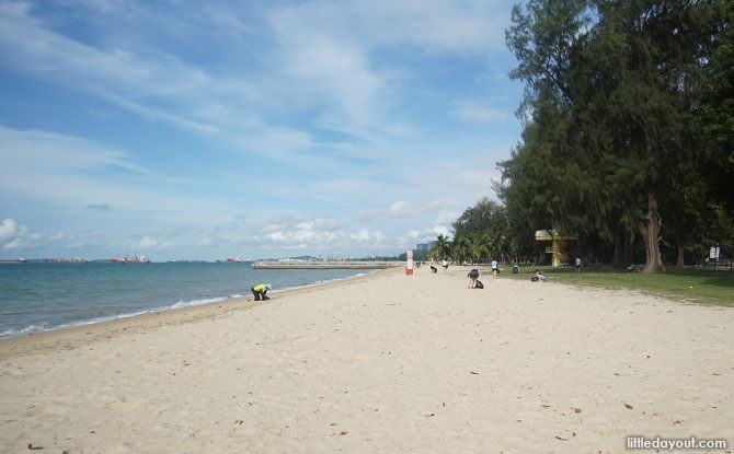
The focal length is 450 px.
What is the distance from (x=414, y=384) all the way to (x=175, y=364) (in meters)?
4.87

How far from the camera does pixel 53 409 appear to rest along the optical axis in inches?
252

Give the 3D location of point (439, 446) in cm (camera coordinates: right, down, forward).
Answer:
(77, 231, 474)

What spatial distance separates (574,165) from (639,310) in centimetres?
2009

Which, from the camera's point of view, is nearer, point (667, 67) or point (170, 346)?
point (170, 346)

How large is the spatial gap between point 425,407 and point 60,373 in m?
7.06

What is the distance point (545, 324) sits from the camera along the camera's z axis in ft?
38.3

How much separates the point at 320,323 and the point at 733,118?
23.8 metres

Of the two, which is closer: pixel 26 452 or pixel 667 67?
pixel 26 452

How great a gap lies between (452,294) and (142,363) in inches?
585

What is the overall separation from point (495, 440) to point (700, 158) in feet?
110

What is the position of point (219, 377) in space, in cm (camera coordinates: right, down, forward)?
(-252, 259, 771)

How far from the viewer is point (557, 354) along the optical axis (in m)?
8.40

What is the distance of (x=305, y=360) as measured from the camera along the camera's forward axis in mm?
8703

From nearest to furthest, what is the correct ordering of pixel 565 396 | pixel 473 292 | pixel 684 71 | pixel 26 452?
1. pixel 26 452
2. pixel 565 396
3. pixel 473 292
4. pixel 684 71

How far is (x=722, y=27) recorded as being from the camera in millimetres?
28672

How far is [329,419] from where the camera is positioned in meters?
5.63

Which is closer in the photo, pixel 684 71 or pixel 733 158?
pixel 733 158

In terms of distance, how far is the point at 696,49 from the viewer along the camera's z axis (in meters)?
30.1

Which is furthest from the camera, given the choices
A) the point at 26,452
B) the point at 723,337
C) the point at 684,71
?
the point at 684,71

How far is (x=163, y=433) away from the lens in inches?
213

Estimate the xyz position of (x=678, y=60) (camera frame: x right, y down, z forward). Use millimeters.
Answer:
(20498, -10952, 29672)

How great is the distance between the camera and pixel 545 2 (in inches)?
1332
